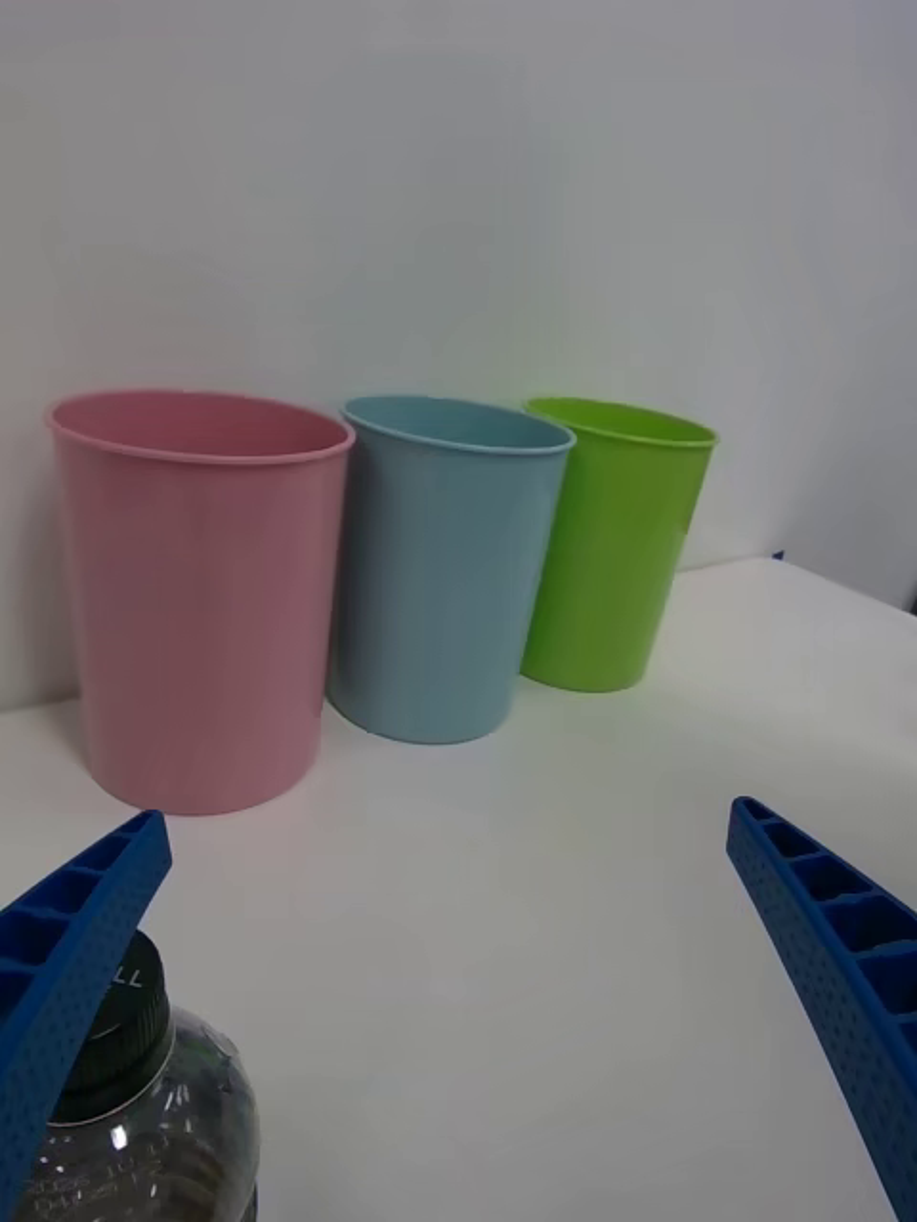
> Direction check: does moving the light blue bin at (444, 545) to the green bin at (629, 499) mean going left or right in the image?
right
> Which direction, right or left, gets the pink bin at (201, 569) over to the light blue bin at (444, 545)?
right
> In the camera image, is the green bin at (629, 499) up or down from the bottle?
up
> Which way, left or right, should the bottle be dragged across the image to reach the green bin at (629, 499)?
right
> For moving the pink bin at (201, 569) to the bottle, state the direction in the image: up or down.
down
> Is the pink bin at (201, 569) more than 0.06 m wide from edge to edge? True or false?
true
